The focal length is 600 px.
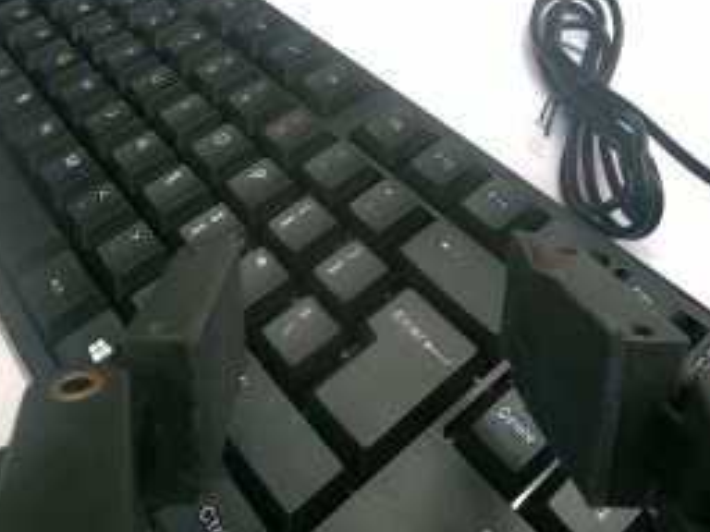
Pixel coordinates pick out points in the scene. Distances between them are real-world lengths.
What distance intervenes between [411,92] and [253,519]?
0.15m

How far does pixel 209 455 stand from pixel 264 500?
4.4 cm

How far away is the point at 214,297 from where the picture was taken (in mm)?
81

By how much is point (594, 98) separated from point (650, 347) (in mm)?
141

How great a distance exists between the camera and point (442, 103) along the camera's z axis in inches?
8.23

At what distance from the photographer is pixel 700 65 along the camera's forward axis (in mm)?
220

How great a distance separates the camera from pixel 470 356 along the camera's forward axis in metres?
0.13

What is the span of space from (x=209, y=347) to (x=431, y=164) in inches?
3.93

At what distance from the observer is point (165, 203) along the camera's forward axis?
0.16 m

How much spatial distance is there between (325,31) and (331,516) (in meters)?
0.18

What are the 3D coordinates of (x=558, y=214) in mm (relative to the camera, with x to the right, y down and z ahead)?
(51, -13, 153)

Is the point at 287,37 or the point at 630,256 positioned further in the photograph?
the point at 287,37

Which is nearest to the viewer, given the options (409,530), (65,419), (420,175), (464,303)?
(65,419)

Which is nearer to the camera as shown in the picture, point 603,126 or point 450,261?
point 450,261

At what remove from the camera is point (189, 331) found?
71 mm

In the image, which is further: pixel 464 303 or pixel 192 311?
pixel 464 303

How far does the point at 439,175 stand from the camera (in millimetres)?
159

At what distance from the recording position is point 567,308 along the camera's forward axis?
0.266 ft

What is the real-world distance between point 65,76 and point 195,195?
76mm

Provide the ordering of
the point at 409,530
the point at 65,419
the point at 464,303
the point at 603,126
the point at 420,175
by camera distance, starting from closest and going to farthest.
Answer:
the point at 65,419
the point at 409,530
the point at 464,303
the point at 420,175
the point at 603,126

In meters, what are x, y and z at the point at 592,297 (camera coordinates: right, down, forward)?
(0.030, 0.004, 0.079)

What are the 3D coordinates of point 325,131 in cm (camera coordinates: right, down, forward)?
(-0.9, -3.8, 17.1)

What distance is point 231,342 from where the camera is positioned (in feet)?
0.30
